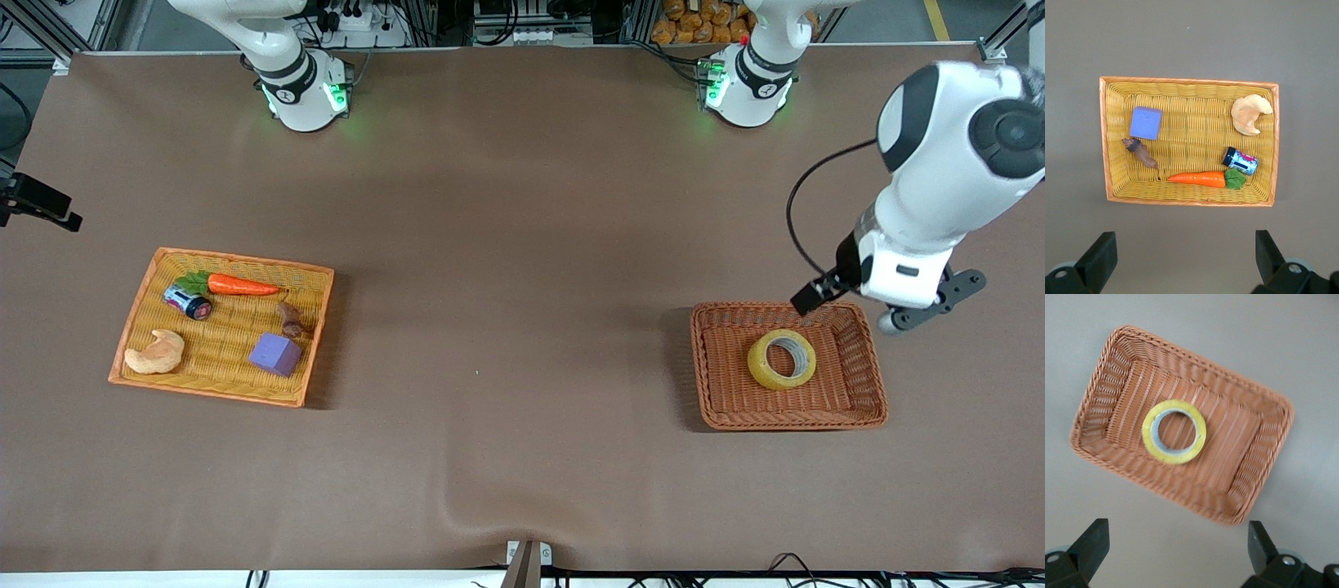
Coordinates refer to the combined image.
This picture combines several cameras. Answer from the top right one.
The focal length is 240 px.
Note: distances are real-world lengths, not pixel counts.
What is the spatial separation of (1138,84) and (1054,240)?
474 millimetres

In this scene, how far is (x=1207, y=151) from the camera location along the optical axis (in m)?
0.594

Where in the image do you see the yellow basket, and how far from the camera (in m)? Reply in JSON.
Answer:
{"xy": [1189, 116], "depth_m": 0.583}

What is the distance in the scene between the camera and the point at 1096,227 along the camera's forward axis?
633 millimetres

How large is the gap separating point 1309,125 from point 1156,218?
1.508 feet

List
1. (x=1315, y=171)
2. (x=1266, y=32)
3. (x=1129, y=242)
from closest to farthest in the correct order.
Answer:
1. (x=1266, y=32)
2. (x=1315, y=171)
3. (x=1129, y=242)

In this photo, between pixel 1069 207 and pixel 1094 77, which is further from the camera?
pixel 1069 207

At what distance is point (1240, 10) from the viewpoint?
55.0cm

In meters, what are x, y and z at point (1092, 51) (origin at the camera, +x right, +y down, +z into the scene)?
(-0.238, -0.229, 0.576)

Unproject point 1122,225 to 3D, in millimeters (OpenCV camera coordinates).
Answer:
(-183, 206, 629)

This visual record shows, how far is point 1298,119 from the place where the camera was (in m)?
0.578

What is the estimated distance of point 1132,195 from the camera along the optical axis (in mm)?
567

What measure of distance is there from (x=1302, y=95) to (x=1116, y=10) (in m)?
0.489

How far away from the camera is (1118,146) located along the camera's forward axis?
0.570 metres

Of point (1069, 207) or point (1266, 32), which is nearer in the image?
point (1266, 32)

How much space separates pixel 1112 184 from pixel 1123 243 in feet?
0.614

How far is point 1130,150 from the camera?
1.769 ft

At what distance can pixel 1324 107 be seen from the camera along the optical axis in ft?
1.876
